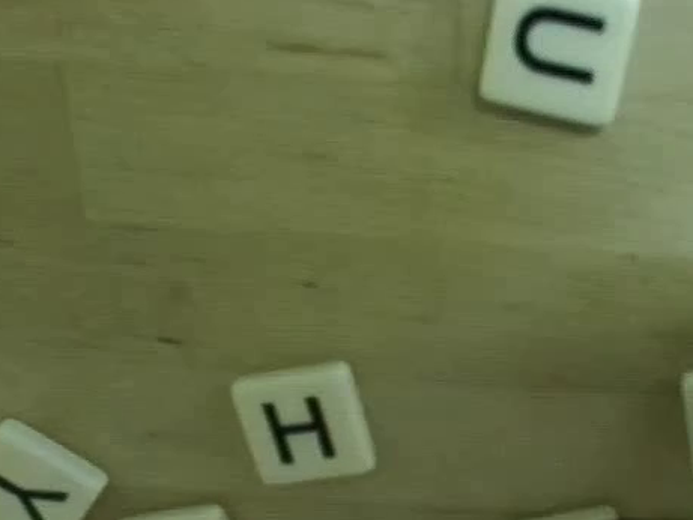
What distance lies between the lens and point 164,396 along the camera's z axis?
186mm

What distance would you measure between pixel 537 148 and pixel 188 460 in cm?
7.9

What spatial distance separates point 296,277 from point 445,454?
3.7cm

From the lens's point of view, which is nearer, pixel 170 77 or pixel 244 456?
pixel 170 77

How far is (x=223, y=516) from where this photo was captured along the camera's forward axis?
19.1 centimetres

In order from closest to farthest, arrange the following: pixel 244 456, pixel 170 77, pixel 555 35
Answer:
pixel 555 35
pixel 170 77
pixel 244 456

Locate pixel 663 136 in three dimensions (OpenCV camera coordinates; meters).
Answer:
(0.044, -0.018, 0.152)

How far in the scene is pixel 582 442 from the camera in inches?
6.76

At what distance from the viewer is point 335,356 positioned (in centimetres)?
17.6

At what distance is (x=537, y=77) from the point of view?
14.9cm

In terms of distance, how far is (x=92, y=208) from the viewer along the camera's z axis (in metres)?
0.177

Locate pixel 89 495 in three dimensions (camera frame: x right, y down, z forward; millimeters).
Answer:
(-41, 39, 192)

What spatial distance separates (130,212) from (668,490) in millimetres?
93

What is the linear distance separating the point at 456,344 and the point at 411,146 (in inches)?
1.24

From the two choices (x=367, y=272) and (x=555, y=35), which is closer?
(x=555, y=35)

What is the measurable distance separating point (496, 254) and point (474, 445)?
0.109 feet

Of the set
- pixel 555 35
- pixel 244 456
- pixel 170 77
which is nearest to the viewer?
pixel 555 35

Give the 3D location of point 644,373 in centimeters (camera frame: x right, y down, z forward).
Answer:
(4.5, 1.7, 16.5)

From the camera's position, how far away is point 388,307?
17.1 centimetres

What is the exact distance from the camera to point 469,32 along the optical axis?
0.154 m

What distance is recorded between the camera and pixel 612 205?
0.515 feet

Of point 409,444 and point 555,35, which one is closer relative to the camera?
point 555,35
